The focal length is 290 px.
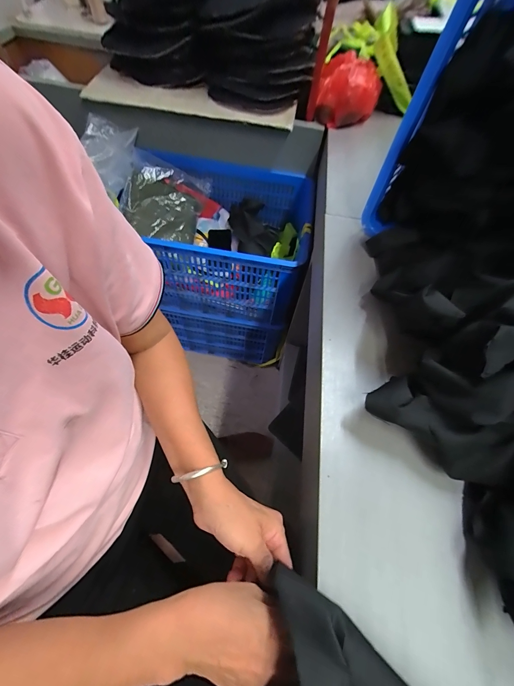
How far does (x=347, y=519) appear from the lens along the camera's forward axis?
360 mm

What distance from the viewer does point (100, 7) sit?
3.287 ft

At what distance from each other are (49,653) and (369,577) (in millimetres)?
312

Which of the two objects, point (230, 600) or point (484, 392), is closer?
point (230, 600)

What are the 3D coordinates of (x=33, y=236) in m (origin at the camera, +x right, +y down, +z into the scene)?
(-0.140, -0.067, 0.183)

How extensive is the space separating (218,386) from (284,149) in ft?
2.928

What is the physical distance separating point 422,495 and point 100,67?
1.308 metres

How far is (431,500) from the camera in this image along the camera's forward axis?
370 millimetres

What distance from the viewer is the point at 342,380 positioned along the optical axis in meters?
0.444

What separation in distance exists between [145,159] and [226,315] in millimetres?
522

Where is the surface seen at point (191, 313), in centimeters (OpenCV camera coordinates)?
(-22.6, -10.3, 100.4)

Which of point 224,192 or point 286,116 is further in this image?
point 224,192

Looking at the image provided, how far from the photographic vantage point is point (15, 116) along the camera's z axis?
0.160 meters

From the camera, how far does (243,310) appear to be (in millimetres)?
964

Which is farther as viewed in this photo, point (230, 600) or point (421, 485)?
point (421, 485)

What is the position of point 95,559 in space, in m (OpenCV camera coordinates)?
(-0.201, 0.270, 0.364)

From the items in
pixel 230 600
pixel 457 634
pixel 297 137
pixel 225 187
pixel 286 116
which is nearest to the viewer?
pixel 230 600

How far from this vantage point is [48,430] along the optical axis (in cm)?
22.5

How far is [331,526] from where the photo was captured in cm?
35.6

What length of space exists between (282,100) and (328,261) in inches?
21.41

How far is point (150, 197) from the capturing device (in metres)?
0.872

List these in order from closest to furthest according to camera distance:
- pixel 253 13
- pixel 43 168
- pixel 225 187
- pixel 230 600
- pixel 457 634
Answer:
pixel 43 168 < pixel 230 600 < pixel 457 634 < pixel 253 13 < pixel 225 187

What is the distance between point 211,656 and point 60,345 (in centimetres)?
27.2
